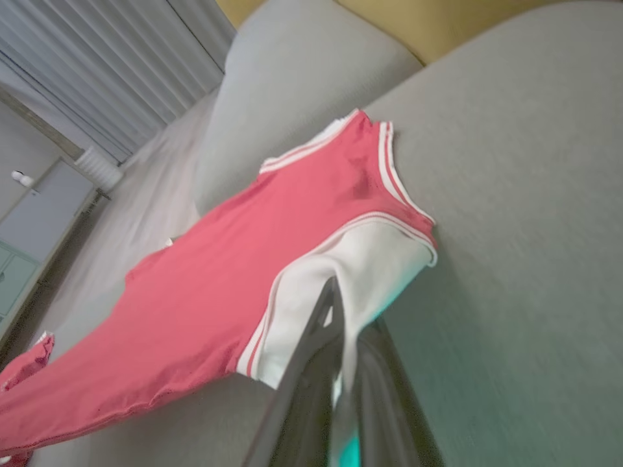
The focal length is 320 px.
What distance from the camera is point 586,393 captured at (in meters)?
0.135

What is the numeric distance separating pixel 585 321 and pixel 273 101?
2.320 feet

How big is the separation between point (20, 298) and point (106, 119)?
2.468 m

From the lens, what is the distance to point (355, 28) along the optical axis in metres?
0.792

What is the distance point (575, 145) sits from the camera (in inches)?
8.39

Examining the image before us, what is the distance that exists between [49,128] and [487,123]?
12.907 ft

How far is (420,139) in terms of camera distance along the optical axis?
0.312m

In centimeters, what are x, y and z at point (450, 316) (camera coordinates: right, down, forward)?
(8.7, 5.2, 19.0)

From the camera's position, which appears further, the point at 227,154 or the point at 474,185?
the point at 227,154

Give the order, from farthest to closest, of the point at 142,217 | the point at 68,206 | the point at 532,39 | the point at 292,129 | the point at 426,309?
the point at 68,206 → the point at 142,217 → the point at 292,129 → the point at 532,39 → the point at 426,309

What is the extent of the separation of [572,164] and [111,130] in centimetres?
453.7

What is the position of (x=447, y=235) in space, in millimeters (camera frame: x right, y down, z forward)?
(99, 1, 225)

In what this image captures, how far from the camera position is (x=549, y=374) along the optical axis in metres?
0.147

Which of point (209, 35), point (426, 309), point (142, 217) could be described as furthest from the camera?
point (209, 35)

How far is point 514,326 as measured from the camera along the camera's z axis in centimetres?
16.7

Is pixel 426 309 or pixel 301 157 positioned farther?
pixel 301 157

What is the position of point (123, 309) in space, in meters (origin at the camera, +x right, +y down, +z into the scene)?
(-0.223, 0.091, 0.395)

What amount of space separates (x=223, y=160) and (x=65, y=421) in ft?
1.891

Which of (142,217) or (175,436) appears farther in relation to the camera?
(142,217)

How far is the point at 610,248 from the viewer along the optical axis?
16.2 cm

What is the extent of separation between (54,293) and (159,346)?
2631 millimetres

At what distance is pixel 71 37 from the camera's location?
10.847 ft

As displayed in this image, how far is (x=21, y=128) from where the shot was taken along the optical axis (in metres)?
3.125
